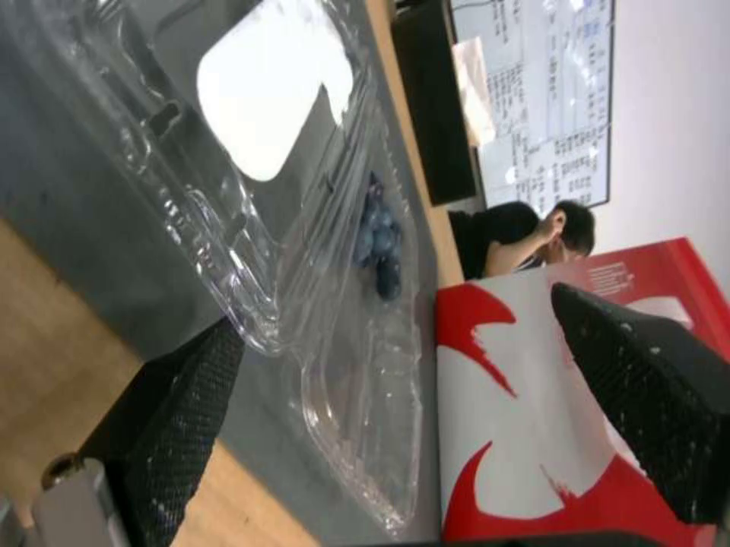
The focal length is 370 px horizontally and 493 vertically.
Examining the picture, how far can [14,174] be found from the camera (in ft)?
0.268

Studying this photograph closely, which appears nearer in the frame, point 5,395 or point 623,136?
point 5,395

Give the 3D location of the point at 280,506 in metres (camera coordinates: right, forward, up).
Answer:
(-0.035, 0.149, -0.070)

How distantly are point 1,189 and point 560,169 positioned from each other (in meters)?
3.053

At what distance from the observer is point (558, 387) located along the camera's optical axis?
37.6cm

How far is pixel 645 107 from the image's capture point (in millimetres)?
2370

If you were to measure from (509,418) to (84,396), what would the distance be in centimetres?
37.4

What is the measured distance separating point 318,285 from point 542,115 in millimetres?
2793

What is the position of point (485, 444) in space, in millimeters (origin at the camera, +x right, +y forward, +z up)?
(123, 377, -130)

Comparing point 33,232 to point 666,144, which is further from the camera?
point 666,144

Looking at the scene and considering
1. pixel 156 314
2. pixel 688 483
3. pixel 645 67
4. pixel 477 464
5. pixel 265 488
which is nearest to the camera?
pixel 688 483

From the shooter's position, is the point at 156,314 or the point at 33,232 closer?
the point at 33,232

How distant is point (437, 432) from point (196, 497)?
330mm

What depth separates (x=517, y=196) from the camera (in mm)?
2873

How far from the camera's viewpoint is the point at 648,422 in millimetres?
81

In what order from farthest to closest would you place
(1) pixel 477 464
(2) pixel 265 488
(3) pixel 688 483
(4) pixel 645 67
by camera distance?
(4) pixel 645 67 > (1) pixel 477 464 > (2) pixel 265 488 > (3) pixel 688 483

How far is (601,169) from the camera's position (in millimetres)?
2594

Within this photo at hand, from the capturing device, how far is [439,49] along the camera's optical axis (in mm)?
536

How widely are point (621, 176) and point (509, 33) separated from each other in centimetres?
111.3

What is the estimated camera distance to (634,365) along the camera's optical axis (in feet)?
0.274

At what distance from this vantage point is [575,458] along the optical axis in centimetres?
33.9

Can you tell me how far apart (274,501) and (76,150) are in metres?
0.112

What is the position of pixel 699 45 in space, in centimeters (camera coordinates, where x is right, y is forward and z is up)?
(197.2, 217.1, 102.0)
